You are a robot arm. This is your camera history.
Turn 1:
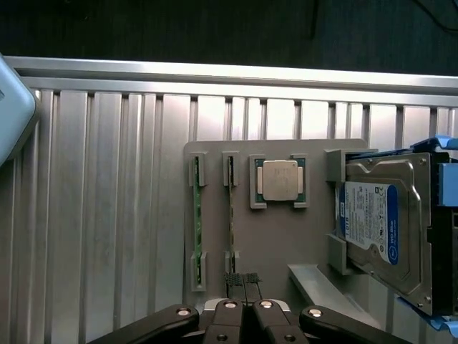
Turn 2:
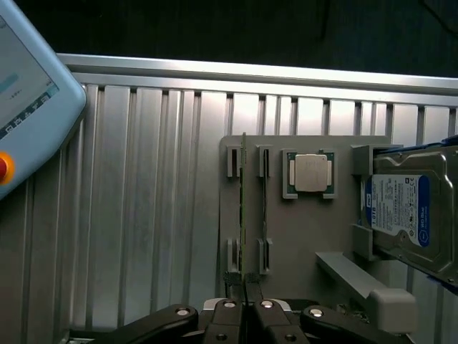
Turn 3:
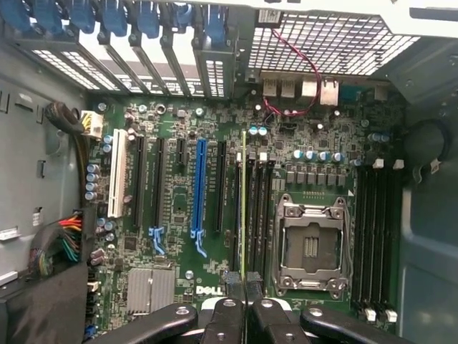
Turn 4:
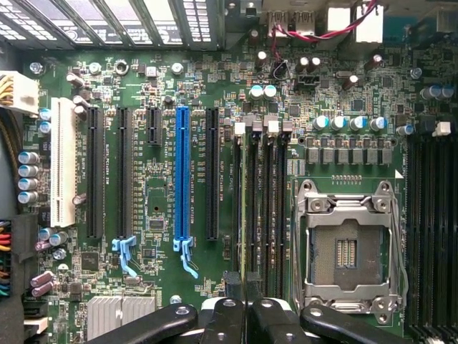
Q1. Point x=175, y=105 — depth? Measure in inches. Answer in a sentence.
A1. That's 7.9 inches.

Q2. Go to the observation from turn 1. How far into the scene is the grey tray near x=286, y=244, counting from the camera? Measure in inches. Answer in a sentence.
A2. That's 12.4 inches.

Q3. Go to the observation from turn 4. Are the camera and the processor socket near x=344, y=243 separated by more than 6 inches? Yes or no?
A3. Yes

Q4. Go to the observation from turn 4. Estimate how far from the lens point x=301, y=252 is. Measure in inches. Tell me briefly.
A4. Maybe 7.8 inches.

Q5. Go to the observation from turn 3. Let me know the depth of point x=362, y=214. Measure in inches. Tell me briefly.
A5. Roughly 11.1 inches from the viewpoint.

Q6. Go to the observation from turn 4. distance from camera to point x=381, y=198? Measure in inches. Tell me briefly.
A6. 7.7 inches or so.

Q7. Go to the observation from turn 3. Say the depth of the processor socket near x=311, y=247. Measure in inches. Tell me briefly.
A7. Roughly 11.1 inches.

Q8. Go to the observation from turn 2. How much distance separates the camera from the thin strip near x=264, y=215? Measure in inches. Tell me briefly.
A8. Close to 13.0 inches.

